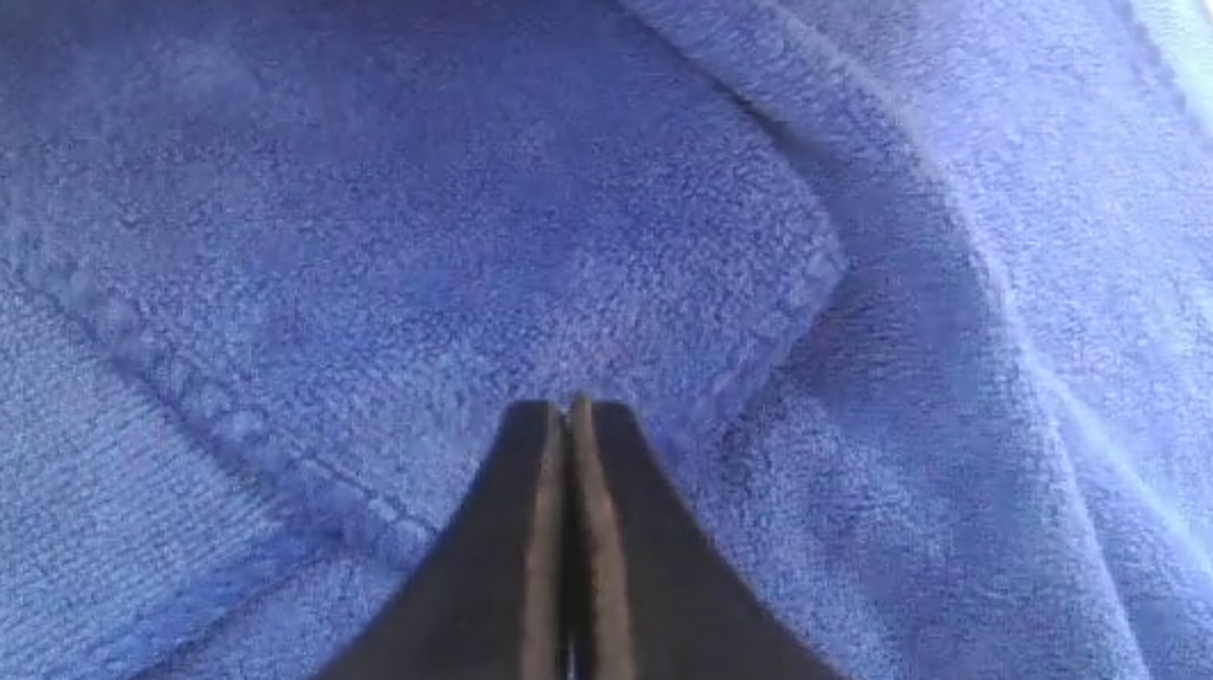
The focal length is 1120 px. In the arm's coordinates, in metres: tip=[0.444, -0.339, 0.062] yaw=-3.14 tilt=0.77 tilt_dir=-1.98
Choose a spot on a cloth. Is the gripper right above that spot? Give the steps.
Cloth: at (339, 74)
Going straight down, the gripper lands at: (468, 502)
Gap right in the image ≈ -0.021 m
Gap up in the image ≈ 0.060 m
Image right, in the arm's axes = (cos(yaw), sin(yaw)) = (cos(-3.14), sin(-3.14)) = (-1.000, -0.002)
Image up, in the arm's axes = (-sin(yaw), cos(yaw)) = (0.002, -1.000)
Move = gap right × image right + gap up × image up = -0.021 × (-1.000, -0.002) + 0.060 × (0.002, -1.000) = (0.021, -0.060) m
New position = tip + move = (0.444, -0.339) + (0.021, -0.060) = (0.465, -0.399) m
Distance to move = √(0.021² + (-0.060)²) = 0.064 m
Lined up (within 0.02 m)? 0.064 ≥ 0.02, so no
